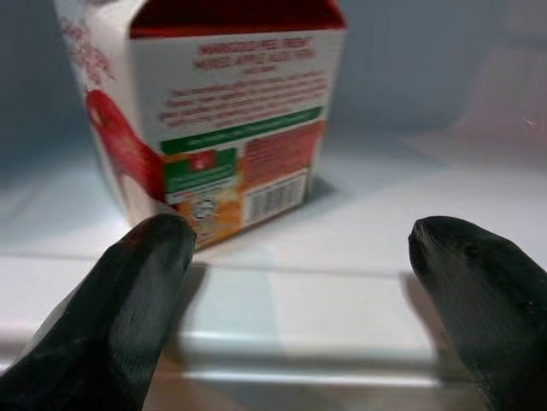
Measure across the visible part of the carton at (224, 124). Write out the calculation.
True size ≈ 8.3 cm
Edge pixels: (91, 124), (324, 124)
Size in pixels = 324 − 91 = 233 px
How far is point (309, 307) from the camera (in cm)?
10.8
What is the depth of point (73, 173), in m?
0.156
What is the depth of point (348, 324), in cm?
10.4
